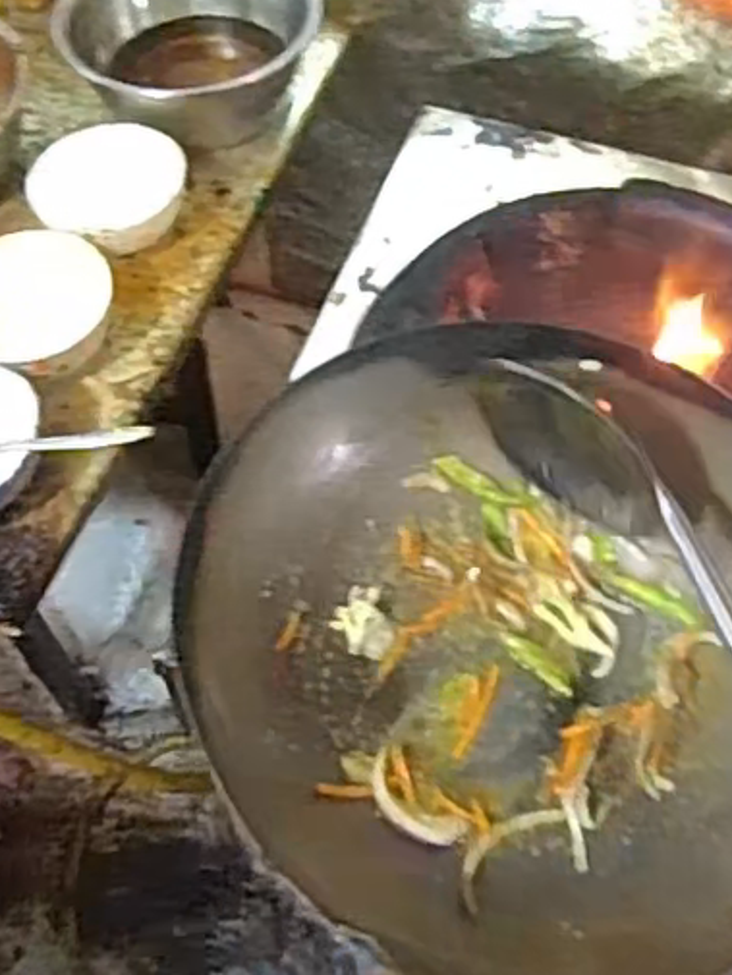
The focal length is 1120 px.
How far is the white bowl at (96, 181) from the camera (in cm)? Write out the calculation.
Edges: (24, 187), (187, 187)
Physical span ≈ 12.0 cm
Span in the image = 187 − 24 = 163 px
Depth = focal length × physical span / span in the image = 1120 × 12.0 / 163 = 82.5 cm
